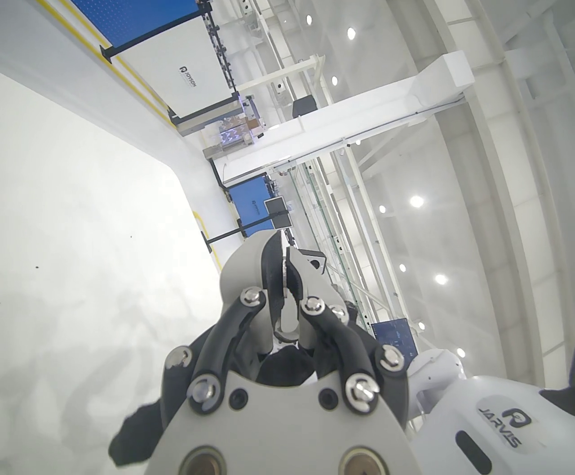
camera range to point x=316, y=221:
6.39m.
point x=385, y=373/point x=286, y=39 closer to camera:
Point x=385, y=373.
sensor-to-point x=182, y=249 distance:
0.55m.
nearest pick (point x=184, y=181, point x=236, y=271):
Point x=236, y=271.
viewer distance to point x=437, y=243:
4.67m.
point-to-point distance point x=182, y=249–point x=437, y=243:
5.51m.
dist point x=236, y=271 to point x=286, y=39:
7.08m.
